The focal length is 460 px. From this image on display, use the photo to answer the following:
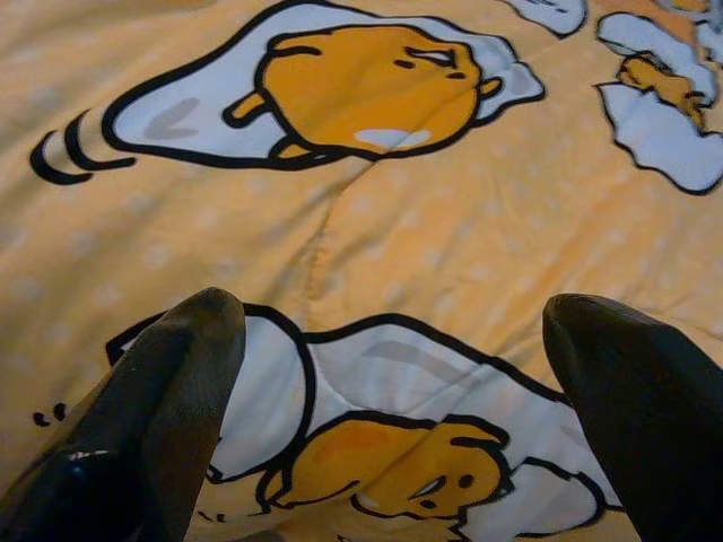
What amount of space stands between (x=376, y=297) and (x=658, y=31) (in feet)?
1.476

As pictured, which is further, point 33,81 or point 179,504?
point 33,81

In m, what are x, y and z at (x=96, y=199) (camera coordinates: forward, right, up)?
(0.189, -0.108, 0.028)

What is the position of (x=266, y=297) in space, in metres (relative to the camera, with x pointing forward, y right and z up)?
(0.207, -0.042, -0.013)

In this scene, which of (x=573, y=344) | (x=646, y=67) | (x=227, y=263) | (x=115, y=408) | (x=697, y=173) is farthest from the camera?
(x=646, y=67)

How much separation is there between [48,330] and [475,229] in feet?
0.673

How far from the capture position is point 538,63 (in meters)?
0.344

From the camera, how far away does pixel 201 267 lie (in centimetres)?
19.3

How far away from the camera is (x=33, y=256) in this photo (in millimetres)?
186

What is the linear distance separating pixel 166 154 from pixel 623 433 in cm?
19.6

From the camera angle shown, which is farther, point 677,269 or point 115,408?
point 677,269

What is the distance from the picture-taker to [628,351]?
0.075m

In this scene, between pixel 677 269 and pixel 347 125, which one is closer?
pixel 347 125

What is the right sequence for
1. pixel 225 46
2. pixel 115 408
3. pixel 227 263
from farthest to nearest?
pixel 225 46 > pixel 227 263 > pixel 115 408

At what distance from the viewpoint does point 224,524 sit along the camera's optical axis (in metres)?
0.270

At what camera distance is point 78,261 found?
0.186 m

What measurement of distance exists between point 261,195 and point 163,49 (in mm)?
92

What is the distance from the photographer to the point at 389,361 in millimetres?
223

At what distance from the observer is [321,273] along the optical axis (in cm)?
21.5

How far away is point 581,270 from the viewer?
0.262 metres

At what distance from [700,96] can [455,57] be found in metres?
0.265

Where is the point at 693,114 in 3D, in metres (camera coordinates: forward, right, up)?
(0.391, 0.281, 0.130)

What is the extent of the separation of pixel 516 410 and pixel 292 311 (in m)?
0.128
